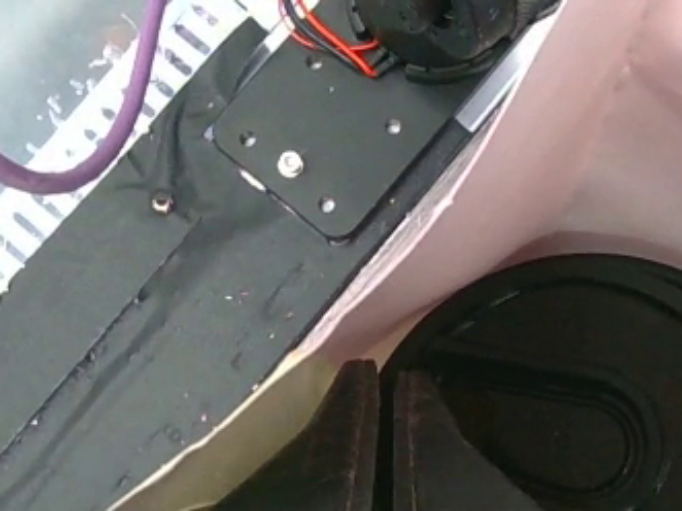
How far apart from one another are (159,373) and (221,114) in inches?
4.11

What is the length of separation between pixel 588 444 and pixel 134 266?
0.721 feet

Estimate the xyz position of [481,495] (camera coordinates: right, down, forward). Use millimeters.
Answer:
(15, 26, 85)

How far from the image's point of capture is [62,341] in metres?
0.320

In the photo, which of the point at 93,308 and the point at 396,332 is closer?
the point at 396,332

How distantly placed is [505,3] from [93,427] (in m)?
0.219

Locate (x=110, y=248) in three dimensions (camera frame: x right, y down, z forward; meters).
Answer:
(-0.090, -0.002, 0.324)

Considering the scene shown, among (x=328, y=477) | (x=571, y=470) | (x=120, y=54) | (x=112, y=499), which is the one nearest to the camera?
(x=328, y=477)

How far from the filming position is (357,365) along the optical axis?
13.9 cm

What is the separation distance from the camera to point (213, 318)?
0.319 m

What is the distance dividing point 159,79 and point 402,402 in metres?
0.246

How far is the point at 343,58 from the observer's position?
0.322m

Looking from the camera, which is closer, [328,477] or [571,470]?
[328,477]

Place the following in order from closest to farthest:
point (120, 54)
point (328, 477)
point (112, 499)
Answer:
point (328, 477)
point (112, 499)
point (120, 54)

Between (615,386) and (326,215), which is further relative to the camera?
(326,215)

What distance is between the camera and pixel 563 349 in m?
0.148

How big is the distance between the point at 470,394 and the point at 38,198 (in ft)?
0.780

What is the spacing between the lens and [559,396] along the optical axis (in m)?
0.147

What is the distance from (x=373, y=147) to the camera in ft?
1.049

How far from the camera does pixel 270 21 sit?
0.334m

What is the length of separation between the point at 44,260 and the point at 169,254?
49 millimetres

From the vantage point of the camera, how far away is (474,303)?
14.9 cm

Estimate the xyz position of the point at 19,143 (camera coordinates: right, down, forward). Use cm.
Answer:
(-12.8, -4.4, 33.4)
